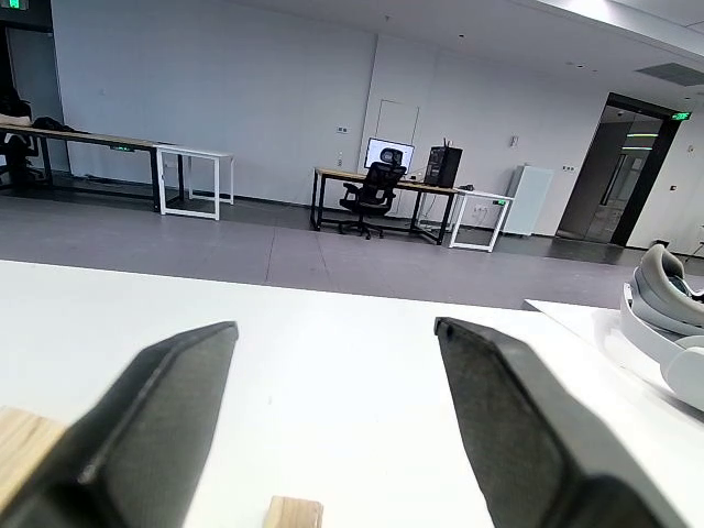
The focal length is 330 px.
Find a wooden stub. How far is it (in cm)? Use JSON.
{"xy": [294, 512], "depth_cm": 15.3}
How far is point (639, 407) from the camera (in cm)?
28.2
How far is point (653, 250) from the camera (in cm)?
40.4
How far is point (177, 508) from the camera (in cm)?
6.7
